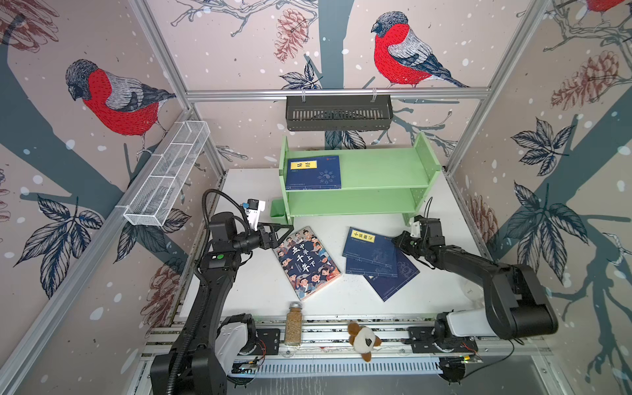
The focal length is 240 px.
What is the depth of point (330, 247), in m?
0.95
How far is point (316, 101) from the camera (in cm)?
94.9
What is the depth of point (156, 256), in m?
0.80
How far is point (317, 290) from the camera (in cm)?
83.6
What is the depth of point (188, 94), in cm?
93.3
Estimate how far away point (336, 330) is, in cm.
77.5
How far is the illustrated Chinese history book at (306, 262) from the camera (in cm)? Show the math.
Physical size ≈ 17.6 cm
Opposite edges: (285, 274), (327, 251)
Size in pixels = √((327 - 285)² + (274 - 251)²) = 48 px
Depth = focal length × physical size / size in pixels = 240 × 17.6 / 48 = 88.0 cm
